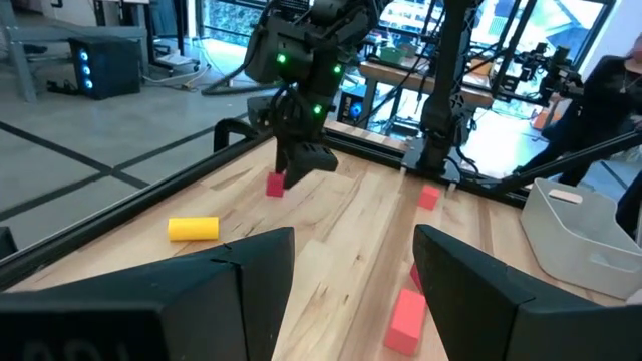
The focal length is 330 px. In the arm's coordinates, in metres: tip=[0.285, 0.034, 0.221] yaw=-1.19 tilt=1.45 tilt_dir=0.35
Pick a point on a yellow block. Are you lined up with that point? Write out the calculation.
Yellow block: pixel (197, 229)
Spot straight below the gripper: below the picture
Error right in the picture ≈ -0.137 m
Error up in the picture ≈ 0.257 m
Picture right, in the arm's axes = (cos(yaw), sin(yaw)) = (cos(-1.19), sin(-1.19)) = (0.372, -0.928)
Picture up, in the arm's axes = (-sin(yaw), cos(yaw)) = (0.928, 0.372)
Move = error right * picture right + error up * picture up = -0.137 * (0.372, -0.928) + 0.257 * (0.928, 0.372) = (0.188, 0.223) m
New position = tip + move = (0.285, 0.034) + (0.188, 0.223) = (0.473, 0.257) m
Length of the move = sqrt(0.188^2 + 0.223^2) = 0.292 m
Lined up (within 0.02 m)? 0.292 >= 0.02, so no
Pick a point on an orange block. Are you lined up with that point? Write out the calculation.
Orange block: pixel (408, 314)
Spot straight below the gripper: below the picture
Error right in the picture ≈ 0.123 m
Error up in the picture ≈ 0.160 m
Picture right, in the arm's axes = (cos(yaw), sin(yaw)) = (cos(-1.19), sin(-1.19)) = (0.372, -0.928)
Picture up, in the arm's axes = (-sin(yaw), cos(yaw)) = (0.928, 0.372)
Move = error right * picture right + error up * picture up = 0.123 * (0.372, -0.928) + 0.160 * (0.928, 0.372) = (0.194, -0.055) m
New position = tip + move = (0.285, 0.034) + (0.194, -0.055) = (0.479, -0.021) m
Length of the move = sqrt(0.194^2 + (-0.055)^2) = 0.202 m
Lined up (within 0.02 m)? 0.202 >= 0.02, so no
